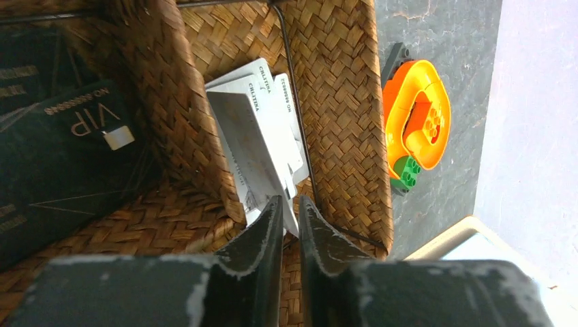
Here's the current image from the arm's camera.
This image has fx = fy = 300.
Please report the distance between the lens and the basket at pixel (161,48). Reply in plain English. Its depth is about 4.3 in.
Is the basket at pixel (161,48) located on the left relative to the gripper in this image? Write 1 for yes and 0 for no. 1
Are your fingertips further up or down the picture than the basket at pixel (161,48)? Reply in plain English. In the picture, the fingertips appear further down.
